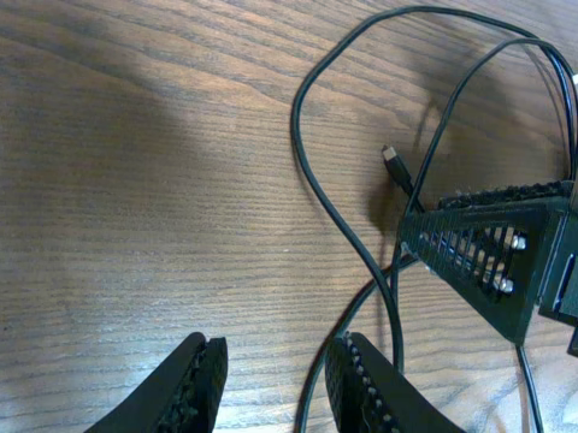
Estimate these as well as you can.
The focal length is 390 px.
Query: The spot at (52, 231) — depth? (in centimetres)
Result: around 17 cm
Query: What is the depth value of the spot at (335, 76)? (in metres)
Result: around 0.26 m
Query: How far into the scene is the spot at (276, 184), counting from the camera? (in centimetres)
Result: around 23 cm
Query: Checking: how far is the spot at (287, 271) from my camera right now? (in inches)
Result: around 9 in
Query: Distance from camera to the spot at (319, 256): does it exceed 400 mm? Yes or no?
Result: no
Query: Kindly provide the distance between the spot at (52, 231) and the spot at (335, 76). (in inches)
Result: around 7 in
